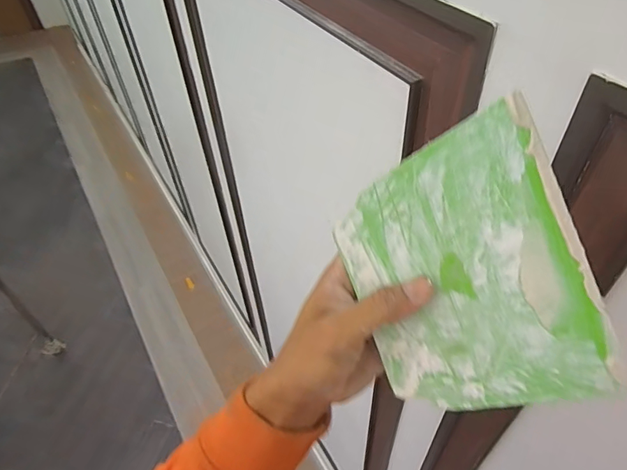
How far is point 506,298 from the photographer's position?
236mm

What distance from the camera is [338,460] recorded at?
1878 mm

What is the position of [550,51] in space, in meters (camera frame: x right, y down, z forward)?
(0.198, -0.152, 0.343)

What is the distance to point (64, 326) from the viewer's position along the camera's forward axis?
245.6 centimetres

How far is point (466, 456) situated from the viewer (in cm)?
76.4

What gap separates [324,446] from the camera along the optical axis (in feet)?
6.166

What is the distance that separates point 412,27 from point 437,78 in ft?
0.240

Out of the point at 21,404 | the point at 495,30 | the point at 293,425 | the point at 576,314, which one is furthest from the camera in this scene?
the point at 21,404

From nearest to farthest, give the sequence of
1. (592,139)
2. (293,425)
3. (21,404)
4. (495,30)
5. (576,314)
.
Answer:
(576,314), (293,425), (592,139), (495,30), (21,404)

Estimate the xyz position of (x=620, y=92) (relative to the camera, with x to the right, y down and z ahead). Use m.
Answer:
(0.236, -0.109, 0.310)

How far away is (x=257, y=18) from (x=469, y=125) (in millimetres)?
1248

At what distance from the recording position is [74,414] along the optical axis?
243.7cm

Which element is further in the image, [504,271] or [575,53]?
[575,53]

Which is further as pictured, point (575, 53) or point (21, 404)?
point (21, 404)

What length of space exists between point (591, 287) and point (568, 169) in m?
0.194

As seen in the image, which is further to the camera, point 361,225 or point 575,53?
point 575,53

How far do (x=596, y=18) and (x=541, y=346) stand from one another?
0.248 meters

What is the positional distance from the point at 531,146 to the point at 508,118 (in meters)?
0.019

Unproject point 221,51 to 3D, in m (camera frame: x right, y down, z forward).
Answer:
(-0.271, -0.555, 1.354)

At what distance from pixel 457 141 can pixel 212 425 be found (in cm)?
24.7

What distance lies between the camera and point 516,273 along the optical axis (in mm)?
233

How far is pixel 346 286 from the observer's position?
10.41 inches

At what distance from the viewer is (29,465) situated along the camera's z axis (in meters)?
2.232
